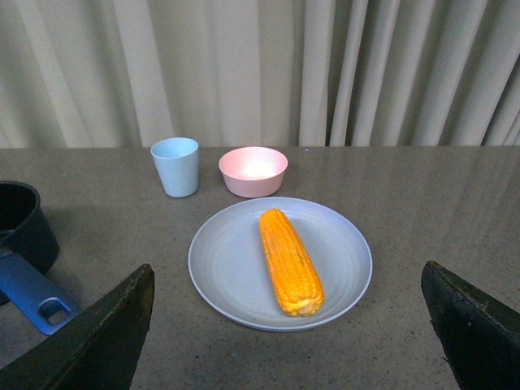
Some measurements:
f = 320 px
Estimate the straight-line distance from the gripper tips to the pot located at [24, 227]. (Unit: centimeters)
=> 37.4 cm.
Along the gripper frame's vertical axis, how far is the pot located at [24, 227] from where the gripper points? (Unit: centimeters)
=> Down: 13.8 cm.
